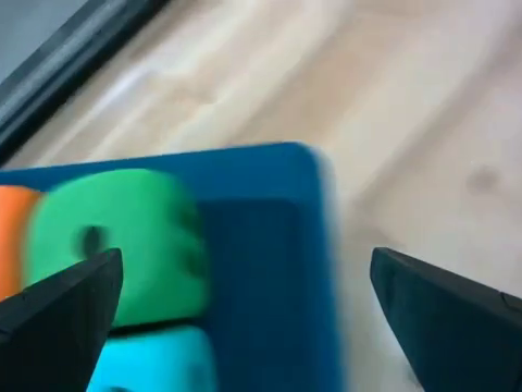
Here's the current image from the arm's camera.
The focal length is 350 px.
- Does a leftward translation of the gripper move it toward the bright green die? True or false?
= true
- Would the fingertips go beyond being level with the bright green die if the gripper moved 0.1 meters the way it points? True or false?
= true
